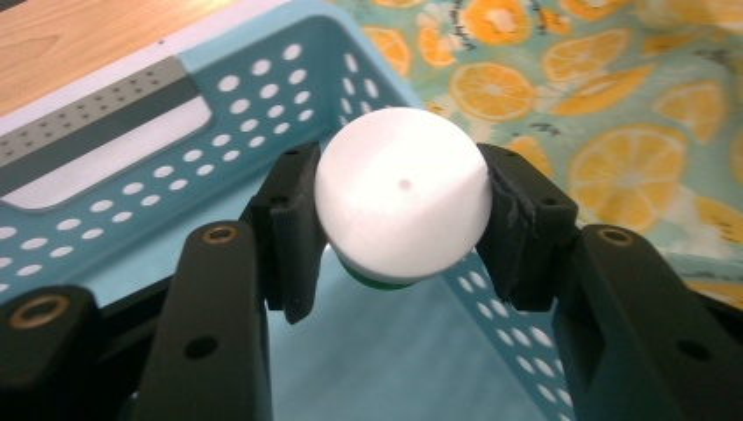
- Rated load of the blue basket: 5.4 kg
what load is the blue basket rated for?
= The blue basket is rated for 5.4 kg.
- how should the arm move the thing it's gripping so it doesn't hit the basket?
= Lift it straight up until it clears the basket's rim before moving sideways.
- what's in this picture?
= A black gripper holding a white round-topped item above a blue perforated basket, next to a citrus-print cloth.
- Is the white round-capped bottle at (402, 206)'s width bigger than 20 millimeters? Write 1 for yes and 0 for no.
= 1
- Measure the blue perforated basket at (263, 97) to the white round-capped bottle at (402, 206), straight line. I need it in millimeters.
= 119
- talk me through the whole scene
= Two dark gripper fingers hold an object with a round white top over a light blue basket with holes in its sides. The basket sits beside a cloth printed with orange slices. A wooden surface shows in the top left corner.
